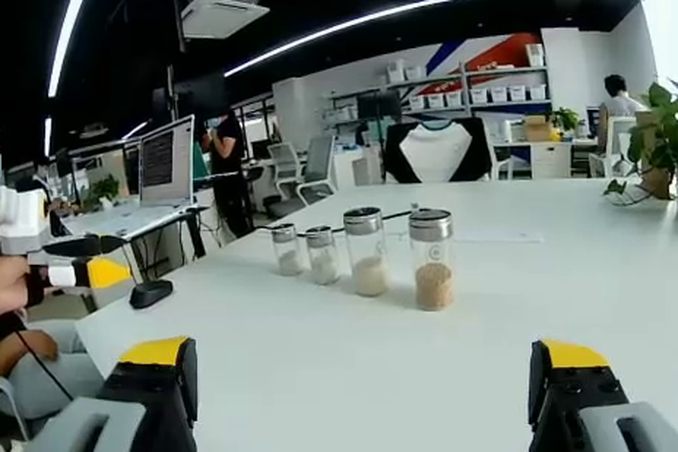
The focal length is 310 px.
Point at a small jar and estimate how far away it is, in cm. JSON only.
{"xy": [361, 221], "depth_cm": 41.1}
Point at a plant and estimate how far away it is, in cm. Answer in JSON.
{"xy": [563, 117], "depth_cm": 250.8}
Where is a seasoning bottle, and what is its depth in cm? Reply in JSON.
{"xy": [319, 239], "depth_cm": 47.2}
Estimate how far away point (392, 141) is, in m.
1.356
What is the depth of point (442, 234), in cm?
35.2
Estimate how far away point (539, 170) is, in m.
2.401
